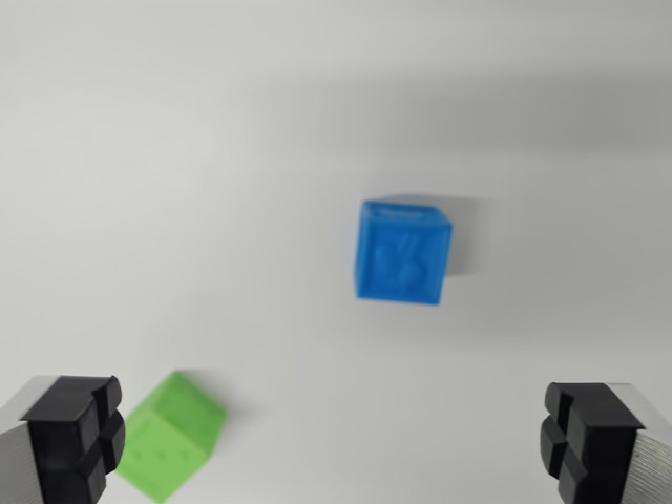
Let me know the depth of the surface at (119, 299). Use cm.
Approximately 38.8 centimetres
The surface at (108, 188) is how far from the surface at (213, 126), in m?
Approximately 0.085 metres
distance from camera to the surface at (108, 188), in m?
Approximately 0.367 metres
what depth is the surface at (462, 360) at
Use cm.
Approximately 40.5 centimetres
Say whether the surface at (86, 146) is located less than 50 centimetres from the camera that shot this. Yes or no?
Yes
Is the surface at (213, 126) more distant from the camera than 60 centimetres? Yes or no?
No
